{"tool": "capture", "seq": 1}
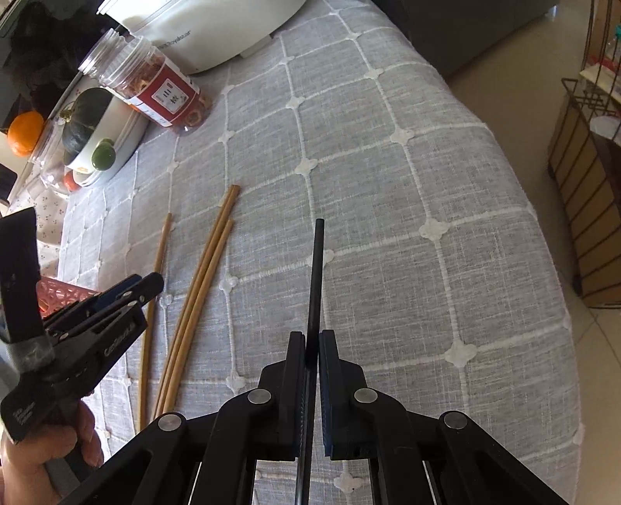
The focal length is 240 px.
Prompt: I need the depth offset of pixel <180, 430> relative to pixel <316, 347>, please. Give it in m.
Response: -0.06

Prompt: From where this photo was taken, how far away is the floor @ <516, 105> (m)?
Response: 0.42

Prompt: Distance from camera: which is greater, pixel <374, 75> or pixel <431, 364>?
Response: pixel <374, 75>

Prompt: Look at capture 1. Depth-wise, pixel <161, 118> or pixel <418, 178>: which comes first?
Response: pixel <418, 178>

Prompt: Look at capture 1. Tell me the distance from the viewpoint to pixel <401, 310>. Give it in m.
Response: 0.15

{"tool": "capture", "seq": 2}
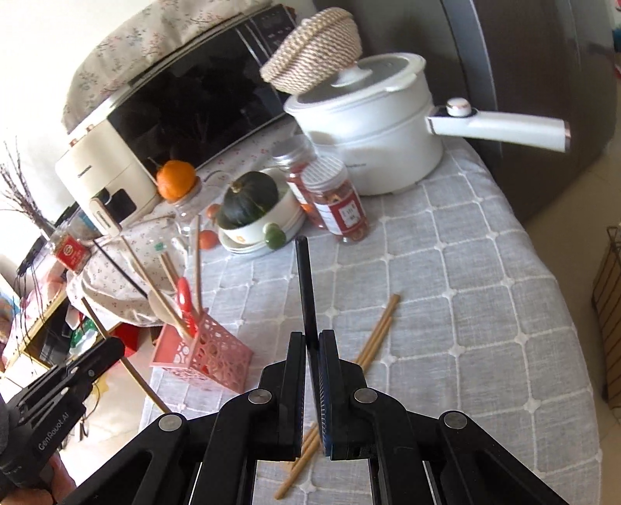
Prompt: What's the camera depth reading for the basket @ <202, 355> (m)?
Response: 0.28

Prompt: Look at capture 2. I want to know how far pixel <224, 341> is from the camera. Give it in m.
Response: 0.32

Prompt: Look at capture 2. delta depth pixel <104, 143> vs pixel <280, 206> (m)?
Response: 0.10

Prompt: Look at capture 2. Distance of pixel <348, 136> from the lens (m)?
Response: 0.36

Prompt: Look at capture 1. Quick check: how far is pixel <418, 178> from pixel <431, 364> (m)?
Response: 0.11

